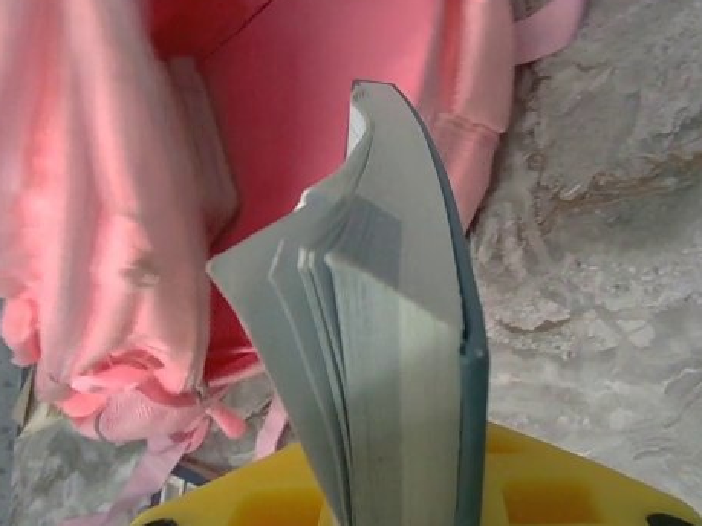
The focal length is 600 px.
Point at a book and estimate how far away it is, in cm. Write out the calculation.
Pixel: (354, 292)
Endpoints: (282, 397), (478, 304)
Apparent span = √((478 - 282)² + (397 - 304)²) = 217 px
True span ≈ 2.1 cm
Distance from the camera = focal length × true span / apparent span = 600 × 2.1 / 217 = 5.8 cm
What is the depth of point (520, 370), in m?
0.297
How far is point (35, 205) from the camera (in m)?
0.262
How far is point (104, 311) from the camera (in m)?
0.267
